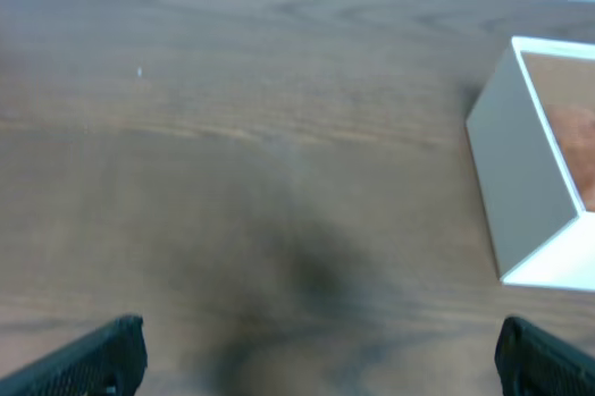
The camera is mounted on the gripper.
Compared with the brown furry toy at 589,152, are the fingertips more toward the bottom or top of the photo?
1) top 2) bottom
2)
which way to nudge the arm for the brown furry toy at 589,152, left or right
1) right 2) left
1)
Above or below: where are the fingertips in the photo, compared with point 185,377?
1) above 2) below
1)
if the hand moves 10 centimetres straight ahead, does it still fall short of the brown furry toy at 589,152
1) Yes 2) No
1)
